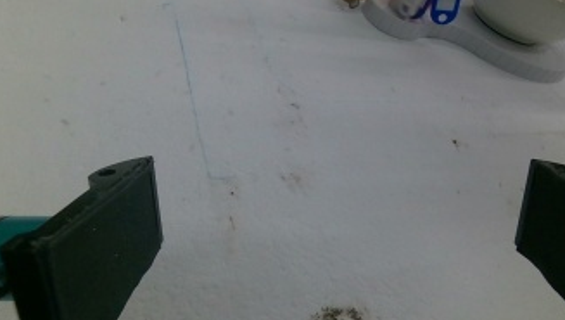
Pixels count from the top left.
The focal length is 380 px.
front-most of point (491, 75), point (147, 18) ... Point (147, 18)
point (493, 286) distance from viewpoint ... 19cm
point (146, 229) depth estimate ... 9cm
point (175, 80) observed depth ... 22cm
